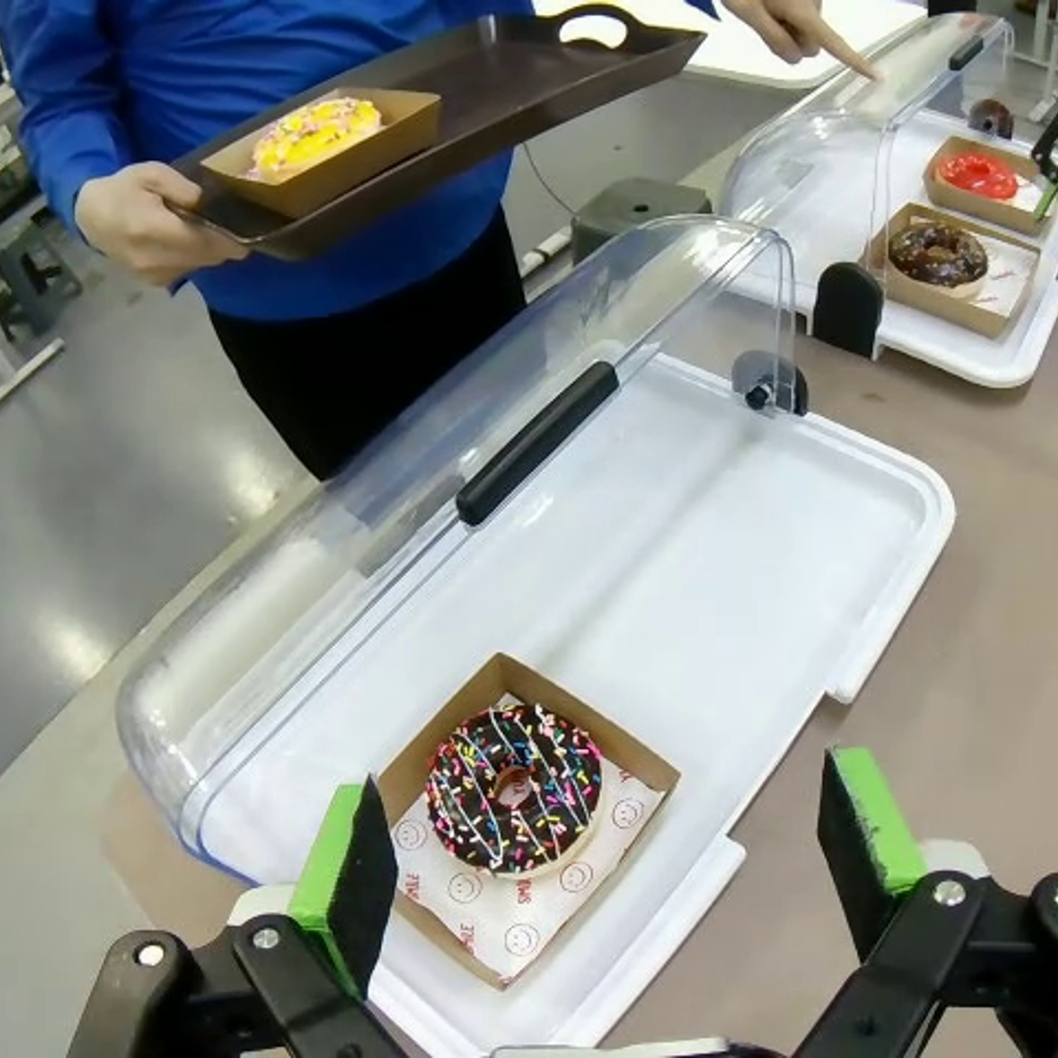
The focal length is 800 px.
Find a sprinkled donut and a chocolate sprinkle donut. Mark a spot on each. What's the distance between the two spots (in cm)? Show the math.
Sprinkled donut: pixel (514, 776), depth ≈ 39.6 cm
Chocolate sprinkle donut: pixel (940, 254), depth ≈ 62.0 cm
Gap across the image ≈ 51.2 cm
Depth gap = 62.0 - 39.6 = 22.4 cm
Distance = √(gap across the image² + depth gap²) = √(51.2² + 22.4²) = 55.9 cm
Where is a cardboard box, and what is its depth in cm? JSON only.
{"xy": [411, 111], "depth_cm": 42.3}
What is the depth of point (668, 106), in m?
2.79
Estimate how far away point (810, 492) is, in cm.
52.2
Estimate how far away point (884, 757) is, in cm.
41.3
